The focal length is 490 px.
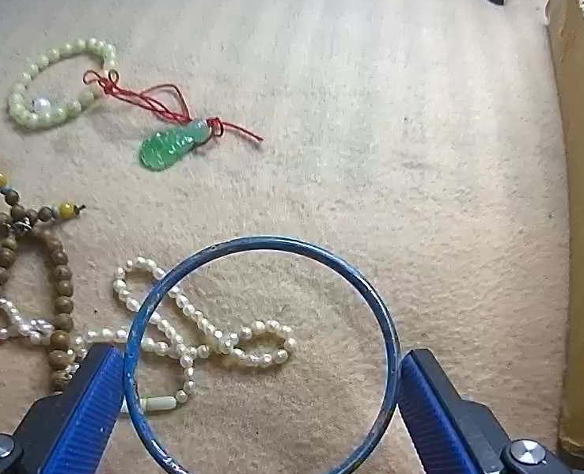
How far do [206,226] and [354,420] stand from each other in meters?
0.08

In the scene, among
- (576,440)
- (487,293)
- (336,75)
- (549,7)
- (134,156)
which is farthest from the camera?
(549,7)

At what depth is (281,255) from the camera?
0.548 feet

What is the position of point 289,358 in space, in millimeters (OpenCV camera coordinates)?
(-1, 38, 149)

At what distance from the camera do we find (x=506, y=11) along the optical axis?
0.26m

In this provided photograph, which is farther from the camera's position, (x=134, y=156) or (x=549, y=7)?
(x=549, y=7)

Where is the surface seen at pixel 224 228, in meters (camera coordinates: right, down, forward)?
(-0.024, -0.003, 0.173)

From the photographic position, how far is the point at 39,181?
0.18 metres

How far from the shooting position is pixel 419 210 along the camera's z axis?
17.7cm

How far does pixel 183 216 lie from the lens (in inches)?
6.90

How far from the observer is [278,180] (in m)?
0.18

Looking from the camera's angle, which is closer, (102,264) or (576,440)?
(576,440)

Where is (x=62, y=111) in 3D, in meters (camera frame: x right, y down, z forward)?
(-0.106, -0.058, 0.202)

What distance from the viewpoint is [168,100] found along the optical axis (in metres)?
0.21

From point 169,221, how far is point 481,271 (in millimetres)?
114

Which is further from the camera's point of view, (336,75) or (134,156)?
(336,75)

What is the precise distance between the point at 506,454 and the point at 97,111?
20.5 cm

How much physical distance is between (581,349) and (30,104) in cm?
25.5

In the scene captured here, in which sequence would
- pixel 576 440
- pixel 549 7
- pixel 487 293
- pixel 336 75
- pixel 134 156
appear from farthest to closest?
1. pixel 549 7
2. pixel 336 75
3. pixel 134 156
4. pixel 487 293
5. pixel 576 440

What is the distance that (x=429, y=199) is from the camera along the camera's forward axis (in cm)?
18.0

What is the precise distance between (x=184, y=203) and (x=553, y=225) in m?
0.14

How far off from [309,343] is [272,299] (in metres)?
0.02

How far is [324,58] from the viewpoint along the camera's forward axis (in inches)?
8.77
